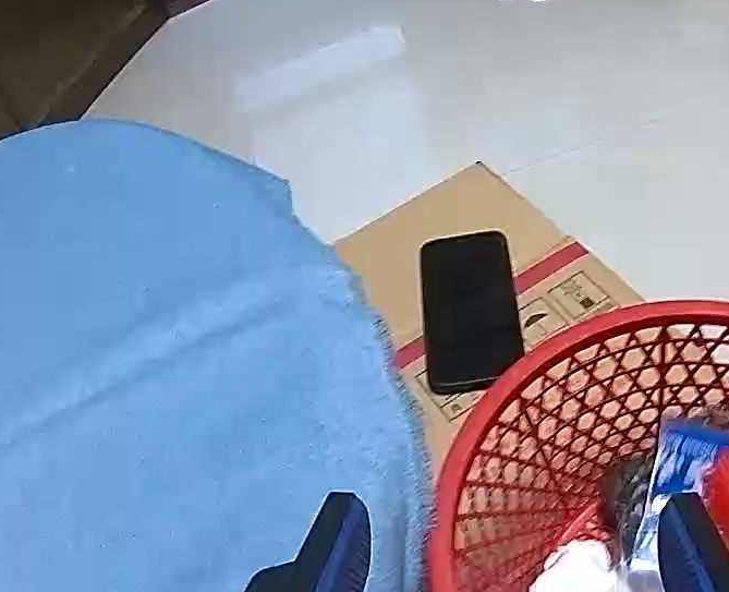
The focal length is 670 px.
The point at (664, 55) lies at roughly 1.416 meters from the camera.
The point at (330, 578) lies at roughly 0.094 meters from the camera.
The point at (569, 124) lies at roughly 1.331 meters from the camera.
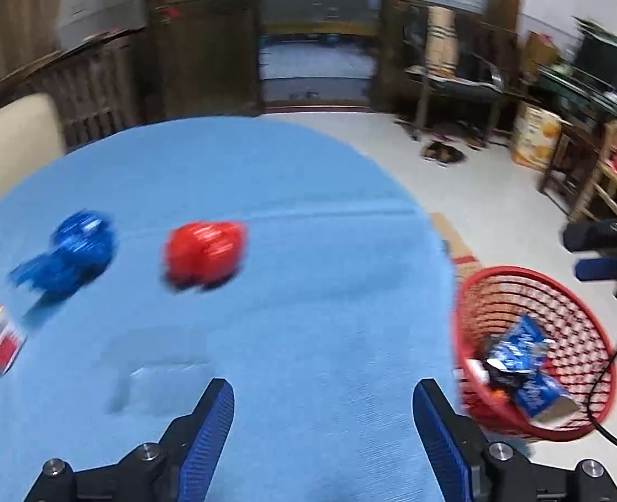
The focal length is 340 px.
The point at (351, 142) lies at roughly 2.086 meters from the camera.
The point at (97, 357) lies at roughly 0.247 meters from the camera.
The point at (84, 219) lies at roughly 0.303 meters from the camera.
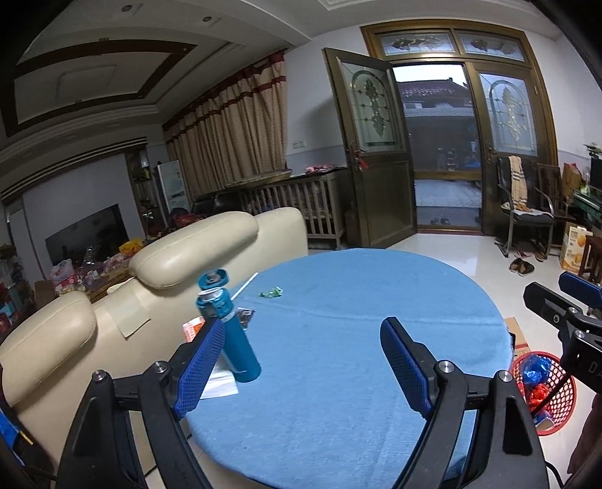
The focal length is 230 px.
The point at (386, 263) lies at roughly 0.782 meters from the camera.
The point at (423, 360) lies at roughly 0.077 meters from the camera.
The point at (316, 266) lies at roughly 0.864 meters from the camera.
